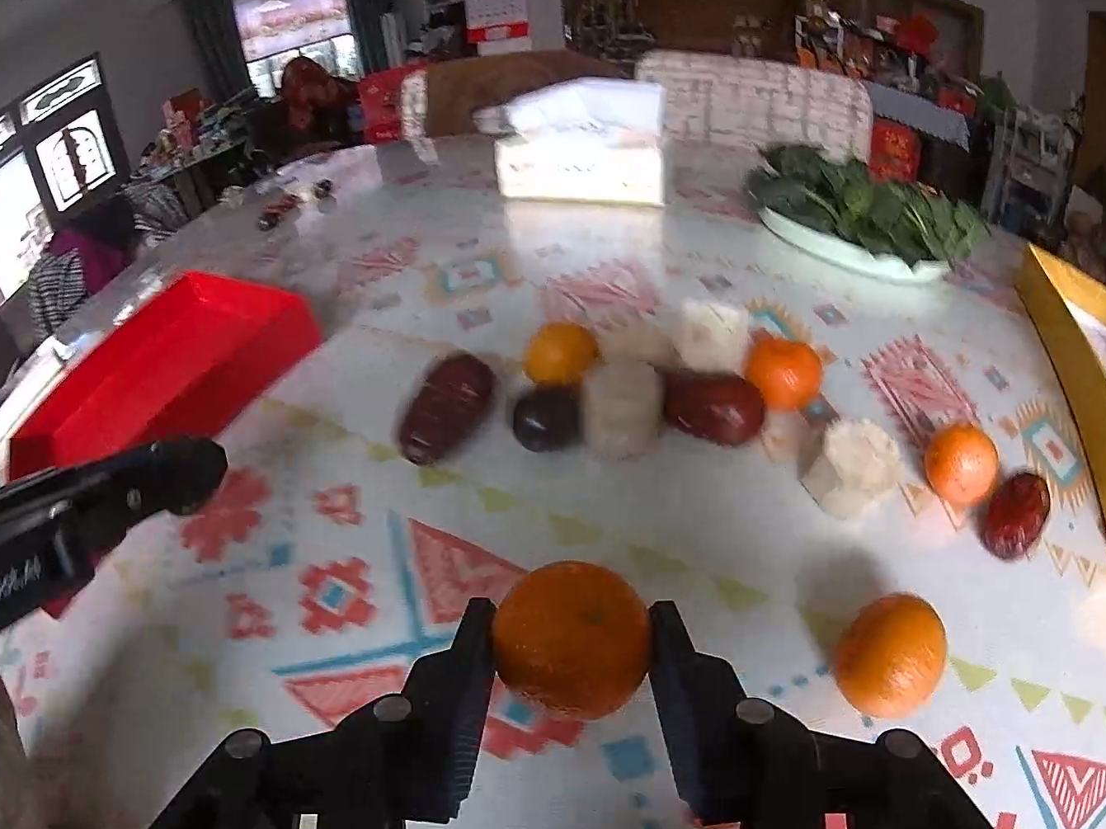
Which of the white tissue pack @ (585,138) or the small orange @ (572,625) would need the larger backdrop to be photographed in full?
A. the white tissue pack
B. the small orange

A.

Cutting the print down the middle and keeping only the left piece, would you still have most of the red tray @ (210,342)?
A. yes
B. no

A.

